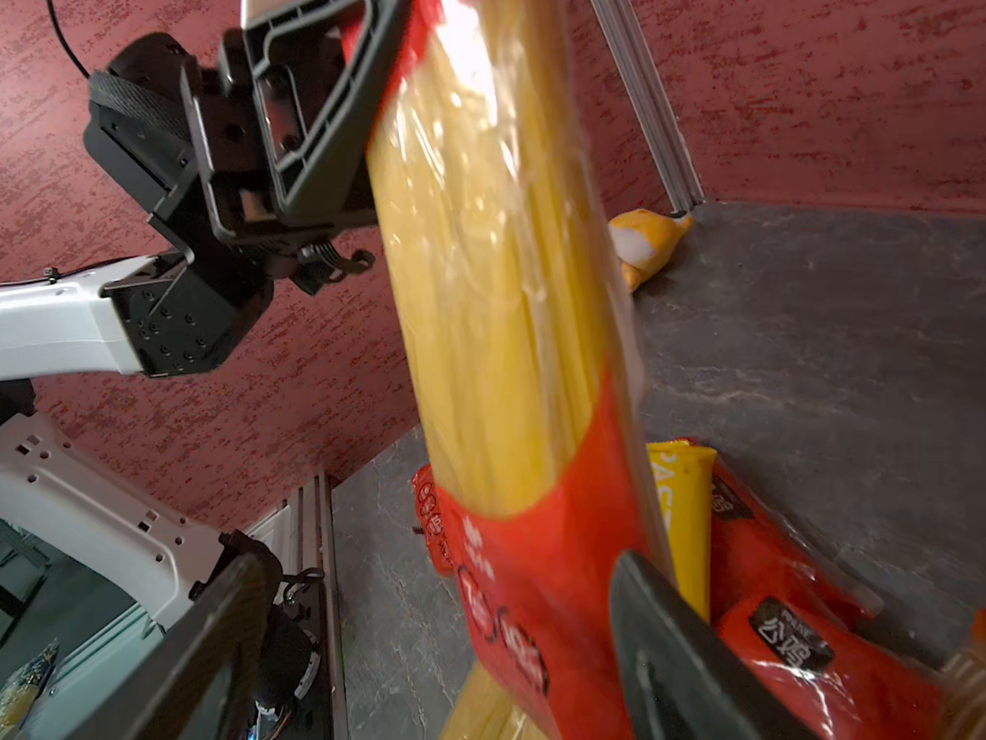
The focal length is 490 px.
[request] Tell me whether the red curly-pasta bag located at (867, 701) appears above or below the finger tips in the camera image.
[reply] below
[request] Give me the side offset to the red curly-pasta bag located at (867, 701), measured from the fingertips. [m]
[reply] right by 0.189 m
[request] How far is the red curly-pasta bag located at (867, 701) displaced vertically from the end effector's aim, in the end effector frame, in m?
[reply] down by 0.147 m
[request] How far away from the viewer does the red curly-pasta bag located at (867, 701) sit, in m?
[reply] 0.208 m
